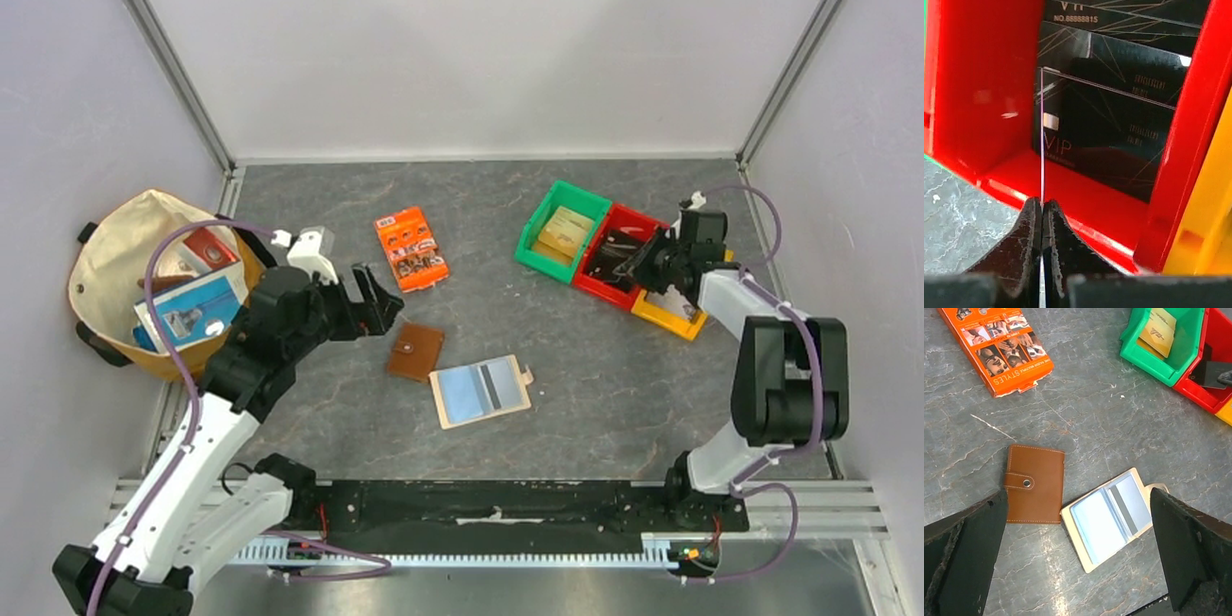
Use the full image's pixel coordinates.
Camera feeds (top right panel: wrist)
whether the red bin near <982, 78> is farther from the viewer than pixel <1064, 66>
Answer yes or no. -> No.
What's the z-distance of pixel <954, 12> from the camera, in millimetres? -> 147 millimetres or so.
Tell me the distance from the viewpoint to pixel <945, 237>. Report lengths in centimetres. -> 31.2 centimetres.
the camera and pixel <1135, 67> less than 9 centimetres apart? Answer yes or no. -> No.
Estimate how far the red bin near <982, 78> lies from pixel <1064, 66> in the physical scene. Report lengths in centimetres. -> Roughly 4.6 centimetres in a straight line.
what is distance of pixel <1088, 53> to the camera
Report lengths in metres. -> Approximately 0.186 metres.
